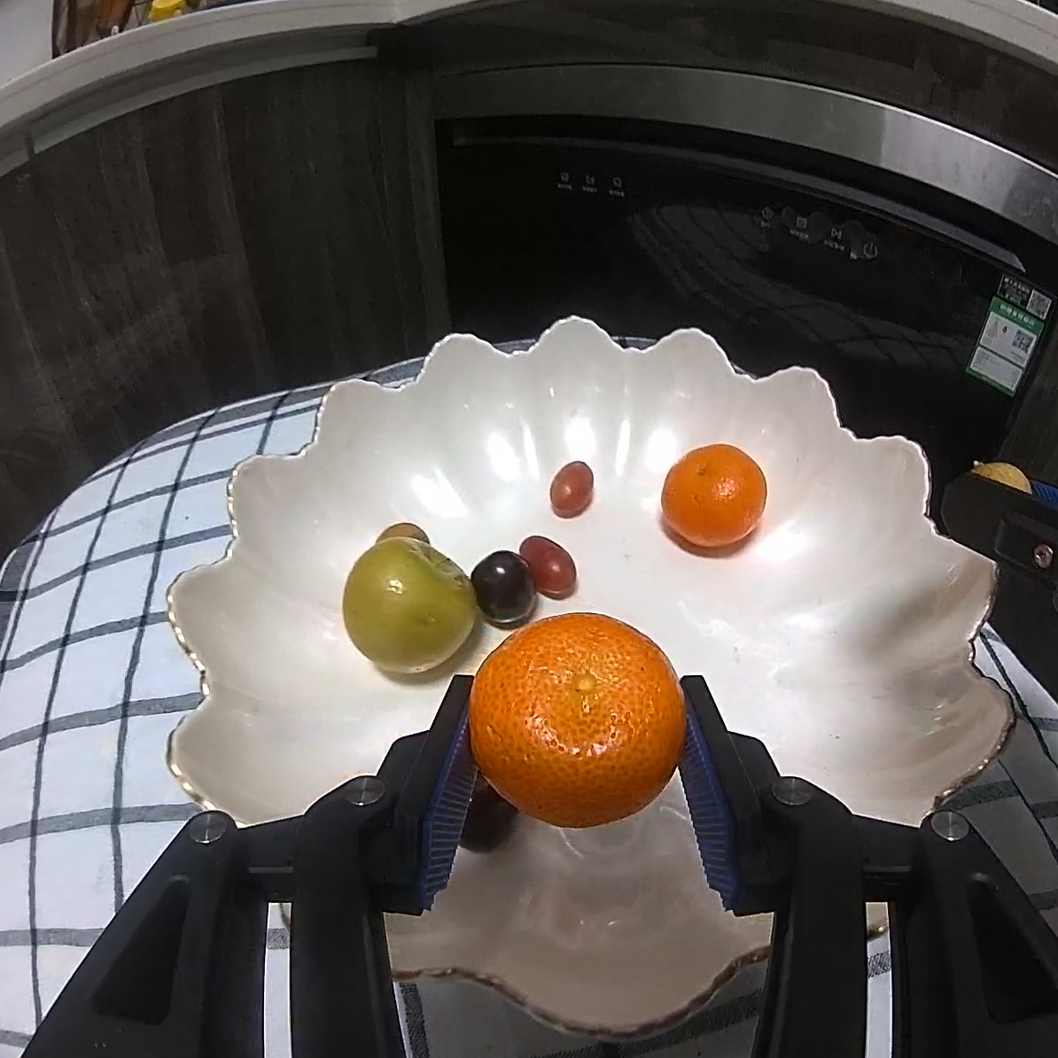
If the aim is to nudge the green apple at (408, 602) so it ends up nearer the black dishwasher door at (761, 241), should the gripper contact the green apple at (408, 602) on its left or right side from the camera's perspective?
left
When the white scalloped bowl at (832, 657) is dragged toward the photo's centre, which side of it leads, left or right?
left
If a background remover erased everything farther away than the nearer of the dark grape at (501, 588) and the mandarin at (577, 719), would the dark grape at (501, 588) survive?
no
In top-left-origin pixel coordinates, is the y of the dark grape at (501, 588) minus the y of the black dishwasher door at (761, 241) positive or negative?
positive
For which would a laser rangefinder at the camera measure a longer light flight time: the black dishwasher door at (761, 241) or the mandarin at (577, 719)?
the black dishwasher door
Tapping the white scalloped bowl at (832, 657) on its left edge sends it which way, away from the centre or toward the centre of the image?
away from the centre
